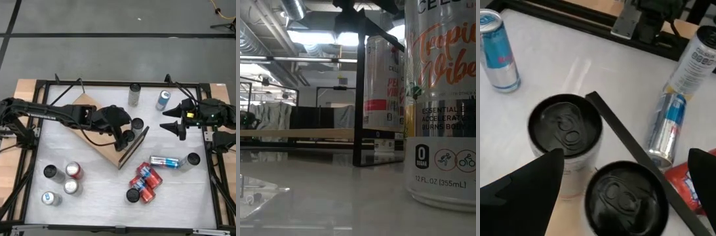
1. What's the sideways correction so the jaws line up with the black frame bar at (629,141)? Measure in cm. Leave out the unit. Count right as positive.
1.0
2. Is the black frame bar at (629,141) beyond where the jaws end up after a 20 centimeters advance along their pointing direction? Return a boolean.
False
